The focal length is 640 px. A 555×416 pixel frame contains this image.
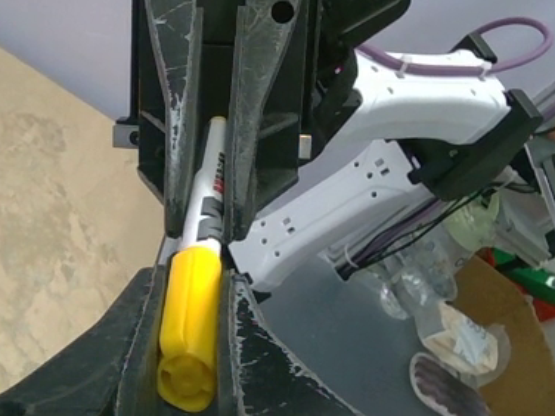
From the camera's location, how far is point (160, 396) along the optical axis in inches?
4.49

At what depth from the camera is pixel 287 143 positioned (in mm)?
237

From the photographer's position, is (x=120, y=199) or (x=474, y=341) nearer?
(x=120, y=199)

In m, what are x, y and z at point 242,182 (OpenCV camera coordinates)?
(-0.010, -0.007, 0.178)

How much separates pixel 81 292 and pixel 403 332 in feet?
1.815

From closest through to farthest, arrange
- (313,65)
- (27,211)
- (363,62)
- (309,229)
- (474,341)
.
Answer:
(313,65)
(363,62)
(309,229)
(27,211)
(474,341)

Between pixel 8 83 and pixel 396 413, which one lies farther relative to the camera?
pixel 396 413

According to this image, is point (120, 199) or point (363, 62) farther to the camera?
point (120, 199)

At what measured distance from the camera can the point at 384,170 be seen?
1.960 ft

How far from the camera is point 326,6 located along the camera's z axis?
11.86 inches

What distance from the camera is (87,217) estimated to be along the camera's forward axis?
0.753 m

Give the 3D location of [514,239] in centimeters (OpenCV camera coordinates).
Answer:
(51.4, 6.7, 143.2)

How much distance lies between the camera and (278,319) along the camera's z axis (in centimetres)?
86.0

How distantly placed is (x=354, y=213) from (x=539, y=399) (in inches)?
39.08

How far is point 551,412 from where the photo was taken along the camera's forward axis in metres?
1.361

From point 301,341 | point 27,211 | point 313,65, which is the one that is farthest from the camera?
point 301,341

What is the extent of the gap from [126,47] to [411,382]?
63.3cm

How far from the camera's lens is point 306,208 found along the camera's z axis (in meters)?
0.630

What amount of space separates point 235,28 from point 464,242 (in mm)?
905

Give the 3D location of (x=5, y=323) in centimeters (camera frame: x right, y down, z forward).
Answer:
(-26.7, 11.3, 60.4)

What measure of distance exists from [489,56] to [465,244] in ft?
1.894

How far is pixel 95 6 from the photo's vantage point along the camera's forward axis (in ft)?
2.613
